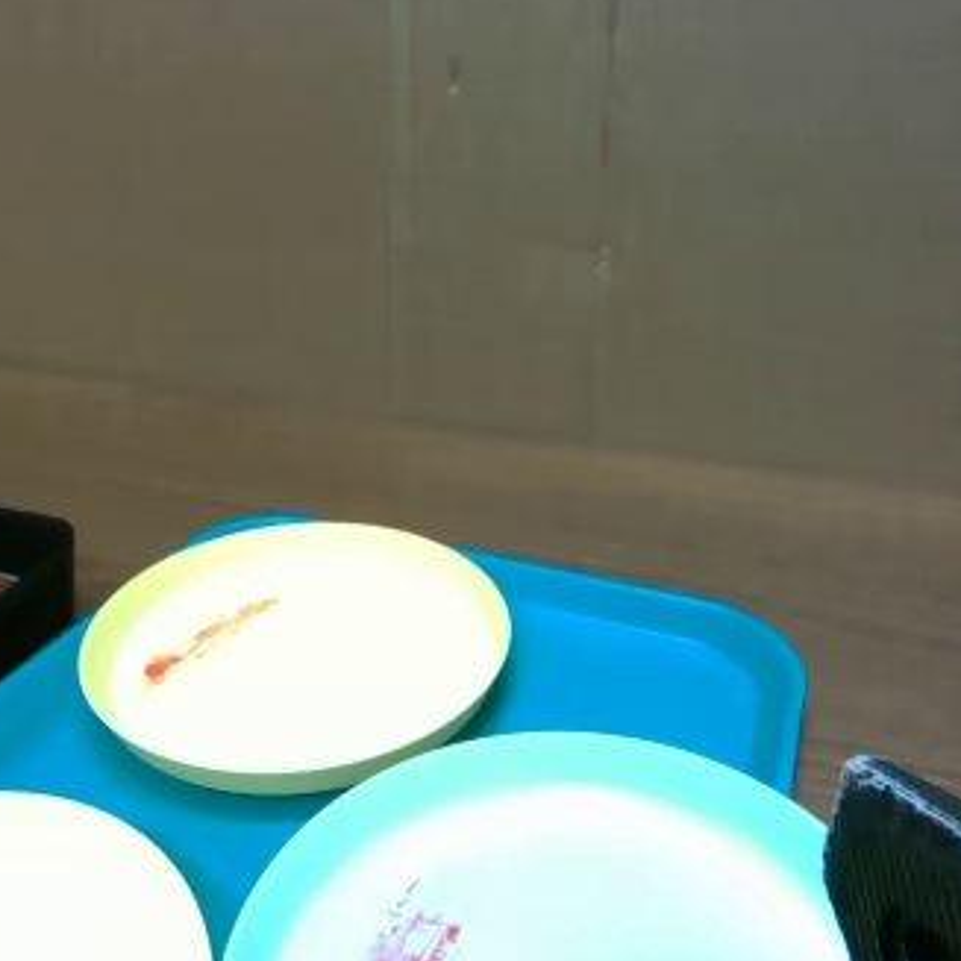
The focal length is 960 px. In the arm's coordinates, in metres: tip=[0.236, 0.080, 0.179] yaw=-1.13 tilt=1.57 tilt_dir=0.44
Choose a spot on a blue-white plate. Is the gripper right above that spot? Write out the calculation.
Blue-white plate: pixel (553, 874)
Spot straight below the gripper: below the picture
Error right in the picture ≈ 0.052 m
Error up in the picture ≈ 0.148 m
Picture right, in the arm's axes = (cos(yaw), sin(yaw)) = (cos(-1.13), sin(-1.13)) = (0.427, -0.904)
Picture up, in the arm's axes = (-sin(yaw), cos(yaw)) = (0.904, 0.427)
Move = error right × picture right + error up × picture up = 0.052 × (0.427, -0.904) + 0.148 × (0.904, 0.427) = (0.156, 0.016) m
New position = tip + move = (0.236, 0.080) + (0.156, 0.016) = (0.392, 0.096) m
Distance to move = √(0.156² + 0.016²) = 0.157 m
Lined up (within 0.02 m)? 0.157 ≥ 0.02, so no
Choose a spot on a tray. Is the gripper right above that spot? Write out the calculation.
Tray: pixel (671, 665)
Spot straight below the gripper: below the picture
Error right in the picture ≈ 0.122 m
Error up in the picture ≈ 0.261 m
Picture right, in the arm's axes = (cos(yaw), sin(yaw)) = (cos(-1.13), sin(-1.13)) = (0.427, -0.904)
Picture up, in the arm's axes = (-sin(yaw), cos(yaw)) = (0.904, 0.427)
Move = error right × picture right + error up × picture up = 0.122 × (0.427, -0.904) + 0.261 × (0.904, 0.427) = (0.288, 0.001) m
New position = tip + move = (0.236, 0.080) + (0.288, 0.001) = (0.524, 0.081) m
Distance to move = √(0.288² + 0.001²) = 0.288 m
Lined up (within 0.02 m)? 0.288 ≥ 0.02, so no
